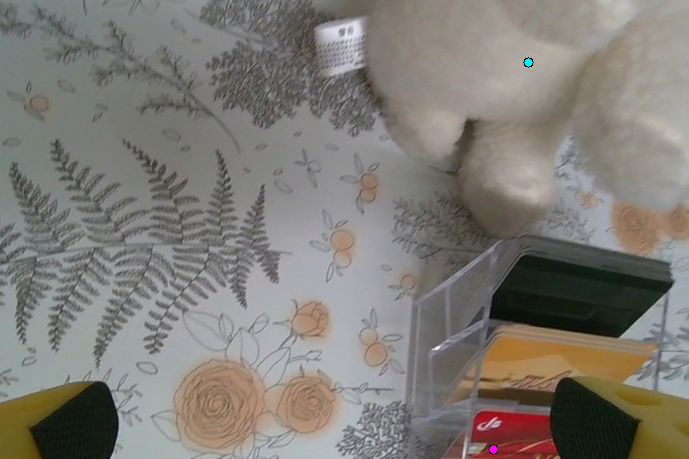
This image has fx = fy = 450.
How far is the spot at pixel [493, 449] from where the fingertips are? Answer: The fingertips are 15.4 centimetres from the spot at pixel [493, 449].
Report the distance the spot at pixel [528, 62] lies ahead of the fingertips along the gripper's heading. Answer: Close to 12.2 centimetres.
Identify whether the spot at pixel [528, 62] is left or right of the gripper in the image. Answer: Going by the photo, right.
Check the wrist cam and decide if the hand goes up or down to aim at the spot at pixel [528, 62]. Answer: Head up to aim at the spot at pixel [528, 62].
